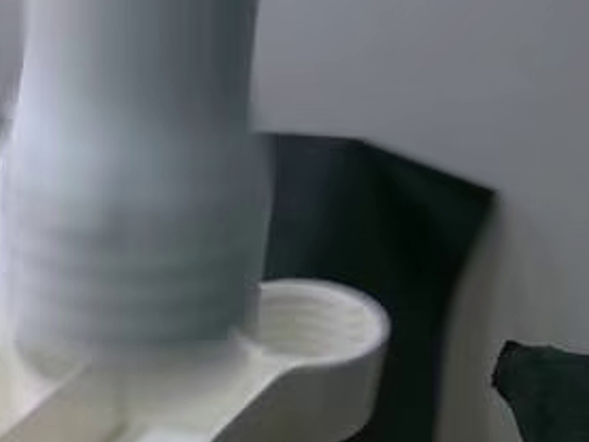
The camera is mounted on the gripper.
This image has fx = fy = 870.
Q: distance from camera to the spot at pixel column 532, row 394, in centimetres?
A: I'd estimate 10.1 centimetres.
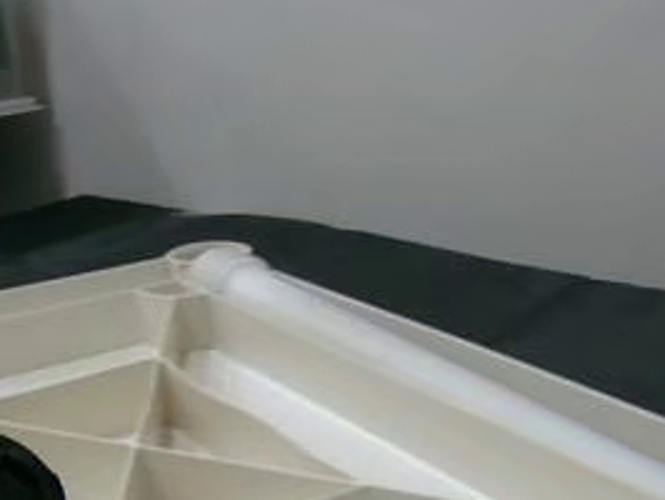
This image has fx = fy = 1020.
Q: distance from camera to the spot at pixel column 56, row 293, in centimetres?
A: I'd estimate 55.9 centimetres.
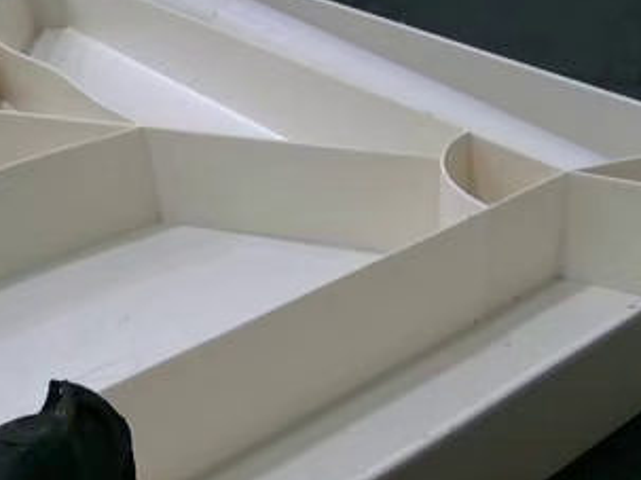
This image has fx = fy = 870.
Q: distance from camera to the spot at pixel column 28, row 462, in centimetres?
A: I'd estimate 7.8 centimetres.
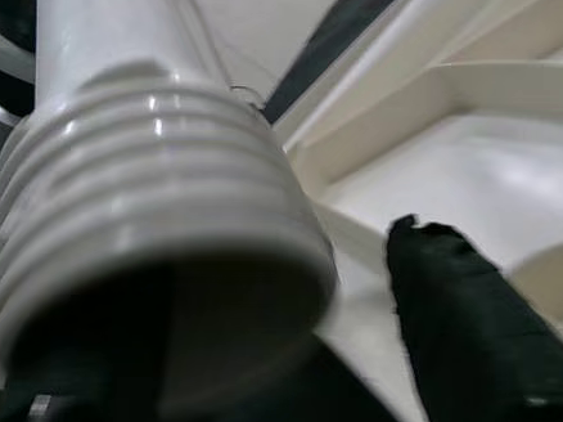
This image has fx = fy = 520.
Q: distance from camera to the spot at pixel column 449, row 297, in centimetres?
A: I'd estimate 7.8 centimetres.
